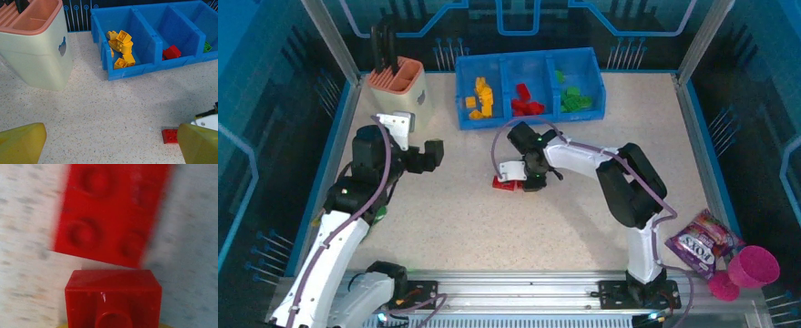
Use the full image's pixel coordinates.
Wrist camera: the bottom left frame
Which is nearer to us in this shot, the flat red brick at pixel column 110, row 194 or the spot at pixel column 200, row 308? flat red brick at pixel column 110, row 194
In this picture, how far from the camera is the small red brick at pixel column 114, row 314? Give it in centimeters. 6.3
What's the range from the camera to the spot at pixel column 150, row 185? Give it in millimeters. 63
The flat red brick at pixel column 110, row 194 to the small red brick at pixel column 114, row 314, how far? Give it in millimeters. 37
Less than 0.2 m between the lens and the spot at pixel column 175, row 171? Yes.
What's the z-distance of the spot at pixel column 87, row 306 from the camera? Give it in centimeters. 6.4
